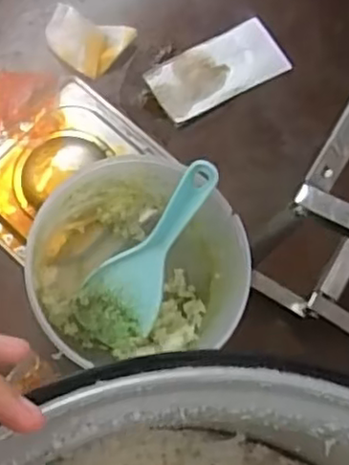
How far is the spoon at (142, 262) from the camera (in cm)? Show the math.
Edge pixels: (202, 160), (127, 328)
Actual span parallel to the image plane ≈ 15.4 cm
Apparent span = sqrt((202 - 127)^2 + (328 - 160)^2) = 184 px
Focal length ≈ 660 px
Depth = focal length * actual span / apparent span = 660 * 15.4 / 184 = 55.2 cm
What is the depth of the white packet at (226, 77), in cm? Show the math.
Edge pixels: (157, 101), (275, 41)
Actual span parallel to the image plane ≈ 13.8 cm
Apparent span = sqrt((275 - 157)^2 + (101 - 41)^2) = 132 px
Depth = focal length * actual span / apparent span = 660 * 13.8 / 132 = 69.0 cm
